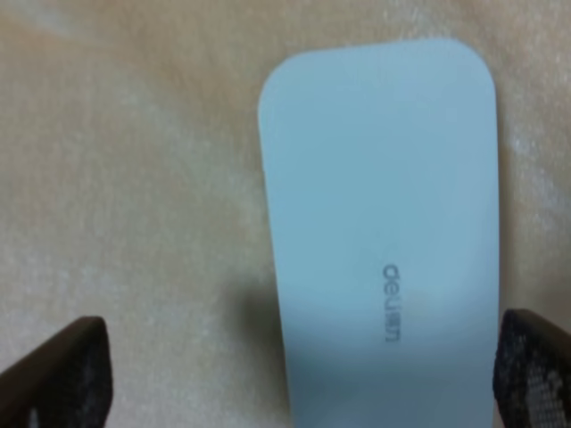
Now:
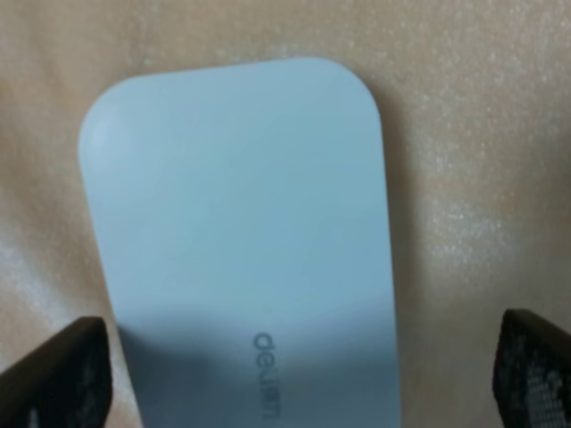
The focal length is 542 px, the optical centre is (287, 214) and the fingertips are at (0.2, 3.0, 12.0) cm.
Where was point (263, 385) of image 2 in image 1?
[388, 311]
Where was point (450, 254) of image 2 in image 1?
[531, 221]
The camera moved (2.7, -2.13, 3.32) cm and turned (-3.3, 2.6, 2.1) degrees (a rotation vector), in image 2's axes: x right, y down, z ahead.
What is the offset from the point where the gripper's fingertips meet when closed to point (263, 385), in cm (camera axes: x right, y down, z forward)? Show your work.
Match in image 1: (388, 311)
Lens distortion: small
With the camera's turn undone = (388, 311) rotated by (3.3, -2.6, -2.1) degrees = (365, 275)
Parallax in y = 275 - 385 = -110 px
Pixels from centre = 275 - 214 = 61 px
Depth = (focal length × move down - pixels from centre × move ahead) / parallax = (542 × (-2.13) - 61 × 3.32) / (-110) = (-1154.46 - 202.52) / (-110) = -1356.98 / (-110) = 12.3 cm
Right of the camera = (x - centre x) × depth / focal length = (263 - 287) × 12.3 / 542 = -0.5 cm
Down from the camera = (y - centre y) × depth / focal length = (385 - 214) × 12.3 / 542 = 3.9 cm
From the fingertips = (right, down, depth) - fingertips = (-0.5, 3.9, 12.3) - (0.2, 3.0, 12.0) = (-0.7, 0.9, 0.3) cm
Between the fingers? yes
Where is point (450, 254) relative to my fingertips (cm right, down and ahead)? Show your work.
Match in image 1: (531, 221)
Lens distortion: small
With the camera's turn undone = (531, 221) rotated by (3.3, -2.6, -2.1) degrees = (502, 182)
Parallax in y = 182 - 254 = -72 px
Pixels from centre = 182 - 214 = -32 px
Depth = (focal length × move down - pixels from centre × move ahead) / parallax = (542 × (-2.13) - (-32) × 3.32) / (-72) = (-1154.46 - (-106.24)) / (-72) = -1048.22 / (-72) = 14.6 cm
Right of the camera = (x - centre x) × depth / focal length = (450 - 287) × 14.6 / 542 = 4.4 cm
Down from the camera = (y - centre y) × depth / focal length = (254 - 214) × 14.6 / 542 = 1.1 cm
From the fingertips = (right, down, depth) - fingertips = (4.4, 1.1, 14.6) - (0.2, 3.0, 12.0) = (4.2, -1.9, 2.6) cm
Between the fingers? no
